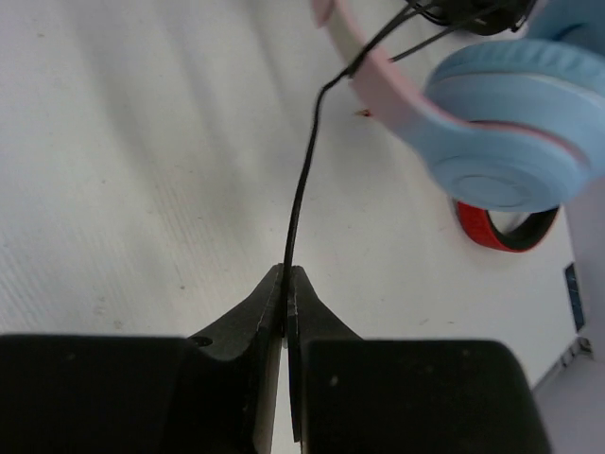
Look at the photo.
Query: How far from the camera would you say the similar blue sticker at (x=571, y=284) is?
Options: 99.9 centimeters | 56.5 centimeters | 176.7 centimeters
Result: 56.5 centimeters
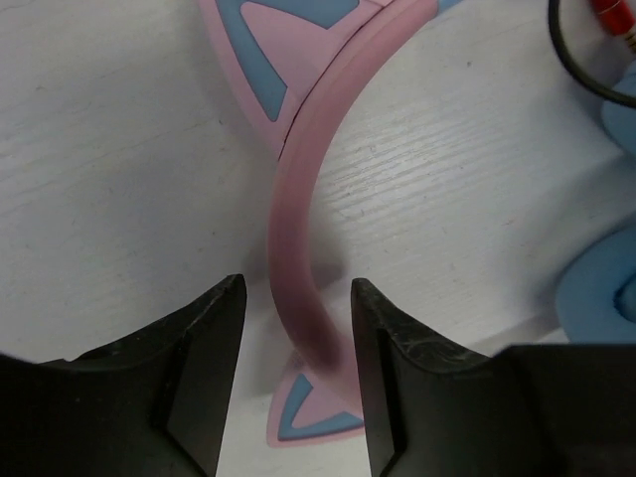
Query: How far from the camera would you say the pink headband at (x=297, y=199) is?
Options: 23.9 centimeters | 11.5 centimeters
Result: 11.5 centimeters
